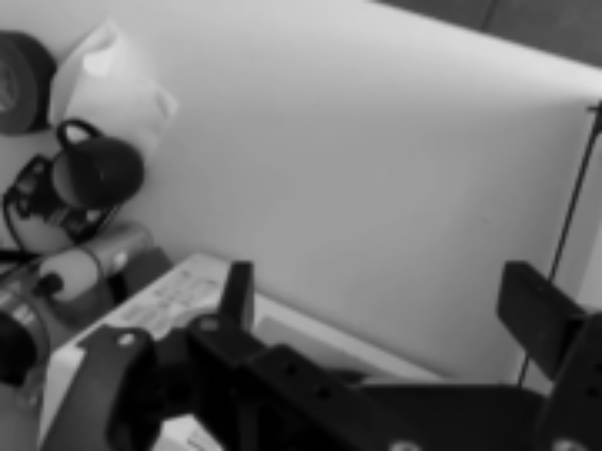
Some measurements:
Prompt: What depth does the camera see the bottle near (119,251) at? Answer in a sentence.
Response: From the viewpoint of this photo, the bottle near (119,251) is 68.1 centimetres away.

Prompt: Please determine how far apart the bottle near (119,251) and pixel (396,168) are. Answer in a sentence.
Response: Going straight from the bottle near (119,251) to pixel (396,168) covers 42.0 centimetres.

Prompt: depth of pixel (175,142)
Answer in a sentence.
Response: Along the camera's viewing axis, pixel (175,142) is 68.5 centimetres out.

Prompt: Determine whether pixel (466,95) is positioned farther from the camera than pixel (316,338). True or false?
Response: False

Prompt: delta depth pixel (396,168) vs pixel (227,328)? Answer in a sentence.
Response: From the camera, pixel (396,168) is more distant than pixel (227,328) by 49.0 centimetres.

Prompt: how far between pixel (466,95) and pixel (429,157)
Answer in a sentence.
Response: The distance from pixel (466,95) to pixel (429,157) is 8.4 centimetres.

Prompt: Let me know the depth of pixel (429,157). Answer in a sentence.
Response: From where the picture was taken, pixel (429,157) is about 58.7 centimetres away.

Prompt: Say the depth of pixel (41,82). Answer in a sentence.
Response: The camera's distance to pixel (41,82) comes out to 66.4 centimetres.

